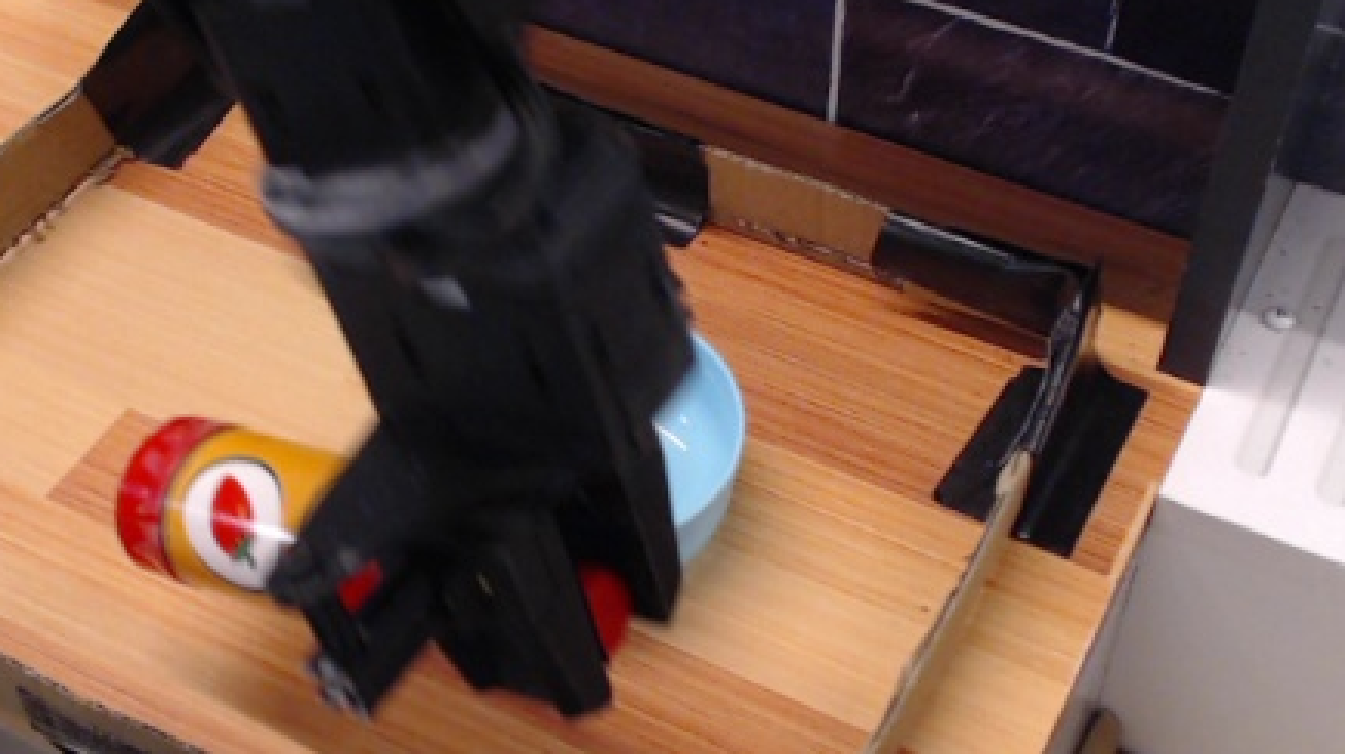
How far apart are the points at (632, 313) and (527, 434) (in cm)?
2.5
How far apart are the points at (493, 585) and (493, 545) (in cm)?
0.7
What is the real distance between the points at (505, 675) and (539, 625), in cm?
3.1
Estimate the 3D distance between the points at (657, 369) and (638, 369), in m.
0.005
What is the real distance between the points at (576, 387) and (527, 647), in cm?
5.7
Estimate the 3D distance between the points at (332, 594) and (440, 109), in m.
0.07
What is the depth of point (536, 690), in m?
0.33
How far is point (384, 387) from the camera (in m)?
0.29
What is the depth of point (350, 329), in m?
0.29
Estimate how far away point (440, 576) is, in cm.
29.6
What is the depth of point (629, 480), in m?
0.32
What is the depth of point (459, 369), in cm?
28.0
